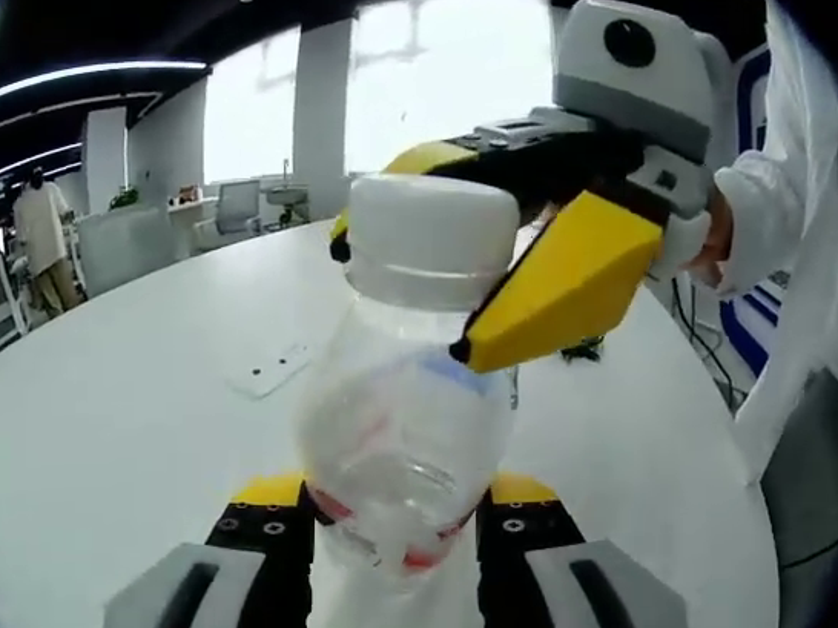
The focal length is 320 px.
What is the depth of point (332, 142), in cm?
256.3
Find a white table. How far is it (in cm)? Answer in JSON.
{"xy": [126, 427], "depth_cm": 22.4}
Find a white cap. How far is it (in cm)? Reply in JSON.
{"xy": [428, 241], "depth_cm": 5.3}
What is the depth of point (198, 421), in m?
0.25
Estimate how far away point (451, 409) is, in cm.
7.0
